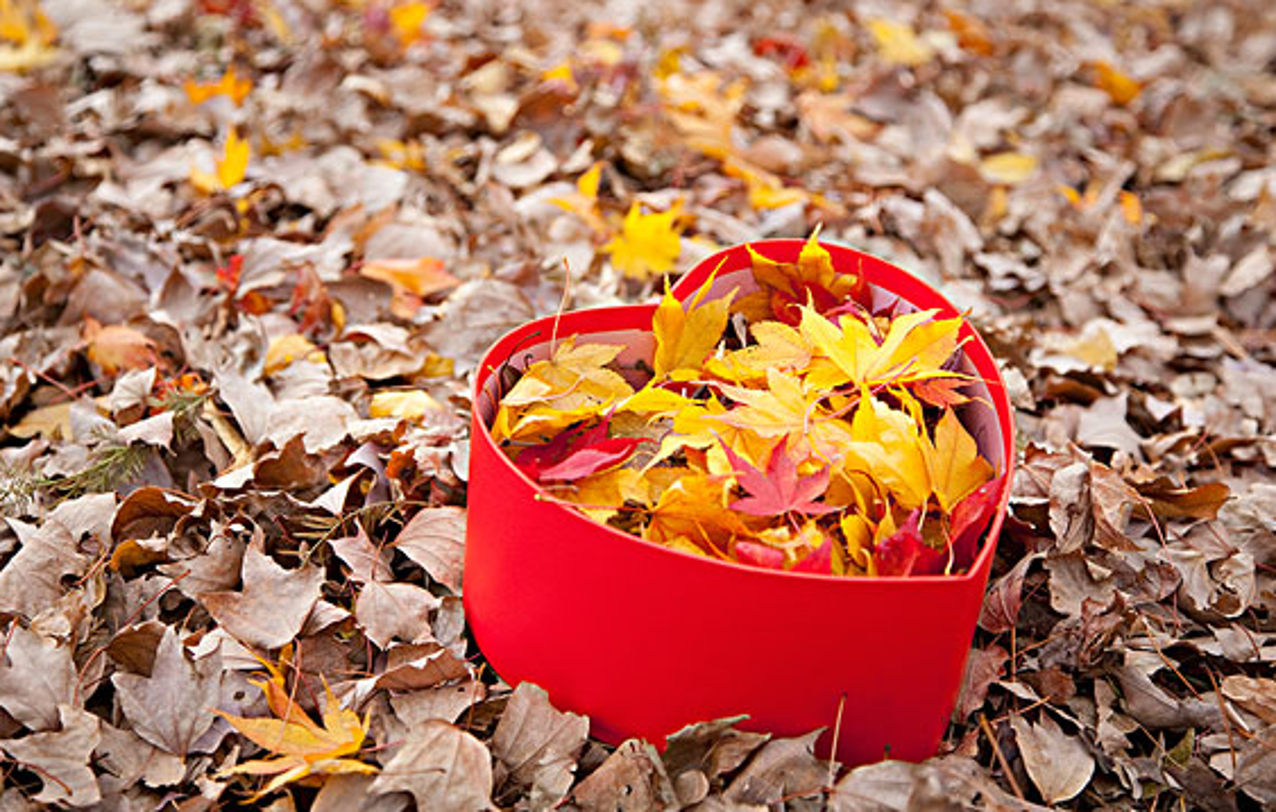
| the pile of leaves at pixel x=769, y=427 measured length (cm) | 23.5 |
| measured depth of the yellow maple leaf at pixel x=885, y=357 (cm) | 83.6 |
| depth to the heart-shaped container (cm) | 74.9 |
